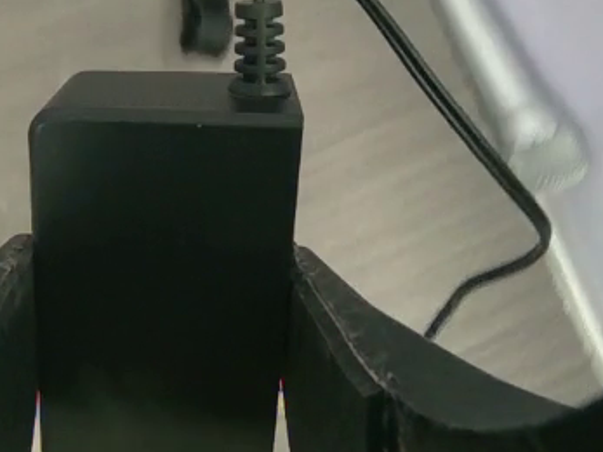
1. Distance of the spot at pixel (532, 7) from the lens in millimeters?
483
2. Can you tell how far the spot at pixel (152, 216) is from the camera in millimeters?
125
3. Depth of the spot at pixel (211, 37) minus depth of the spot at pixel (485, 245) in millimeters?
-88
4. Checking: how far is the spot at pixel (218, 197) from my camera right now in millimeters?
124
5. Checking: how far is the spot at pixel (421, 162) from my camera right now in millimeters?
475
